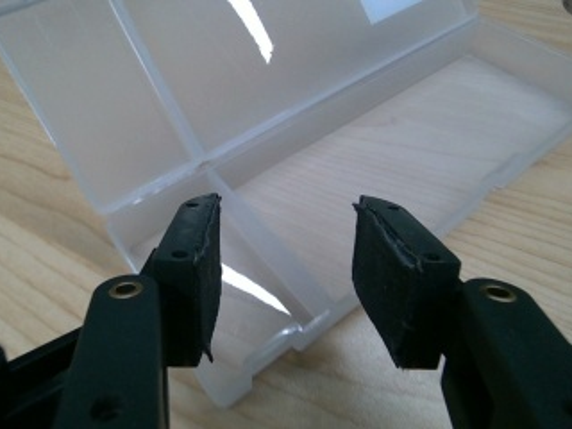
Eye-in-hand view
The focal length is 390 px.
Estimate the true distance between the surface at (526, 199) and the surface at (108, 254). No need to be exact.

0.17 m

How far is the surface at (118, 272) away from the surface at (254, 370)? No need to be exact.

0.06 m

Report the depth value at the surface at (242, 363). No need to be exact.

0.12 m

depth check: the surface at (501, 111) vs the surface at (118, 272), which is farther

The surface at (501, 111)

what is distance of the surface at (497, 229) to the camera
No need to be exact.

0.16 m

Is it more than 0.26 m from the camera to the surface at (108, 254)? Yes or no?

No

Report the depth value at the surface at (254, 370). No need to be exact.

0.12 m

